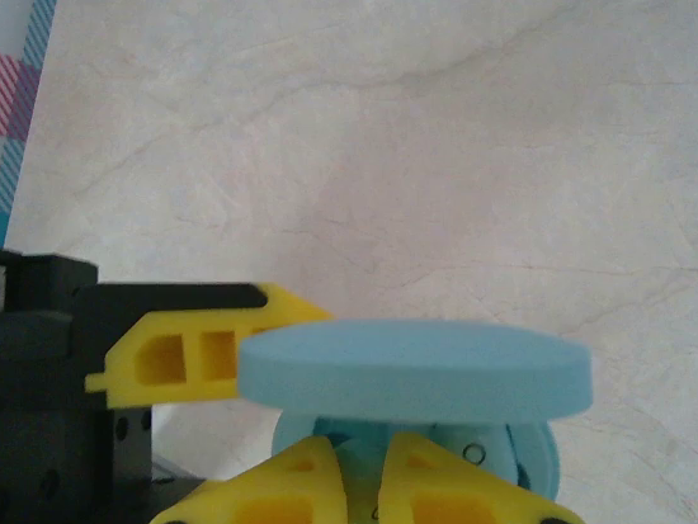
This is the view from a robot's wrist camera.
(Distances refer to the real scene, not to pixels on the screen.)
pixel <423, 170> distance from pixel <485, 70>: 3.2 in
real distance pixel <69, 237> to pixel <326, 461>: 20.3 in
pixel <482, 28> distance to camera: 13.9 in
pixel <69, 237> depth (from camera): 20.0 in
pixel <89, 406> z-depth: 3.9 in
